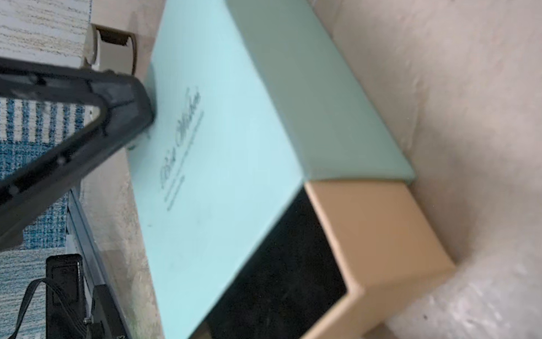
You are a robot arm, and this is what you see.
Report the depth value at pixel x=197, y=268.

4.3 inches.

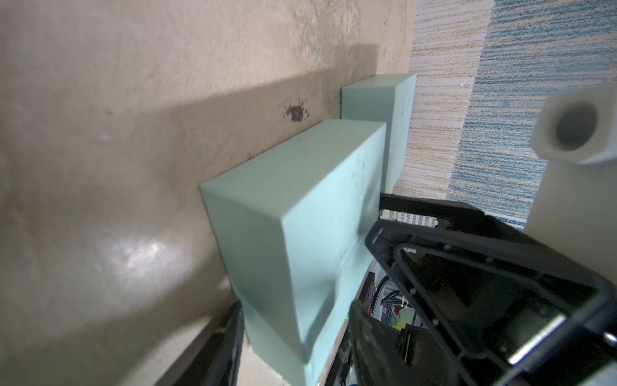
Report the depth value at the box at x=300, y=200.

2.4 inches.

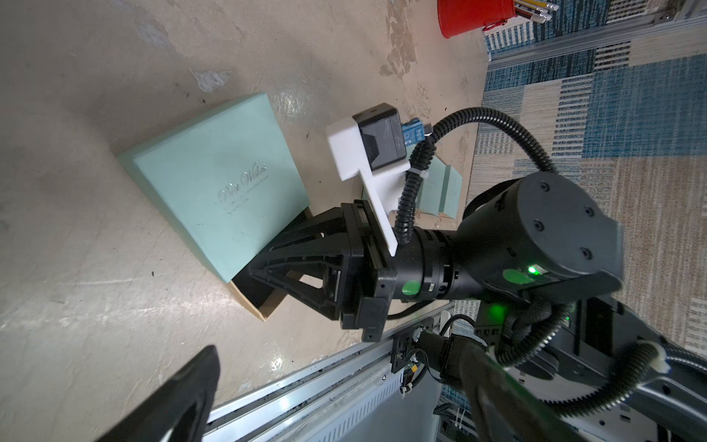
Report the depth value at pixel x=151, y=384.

6.6 inches.

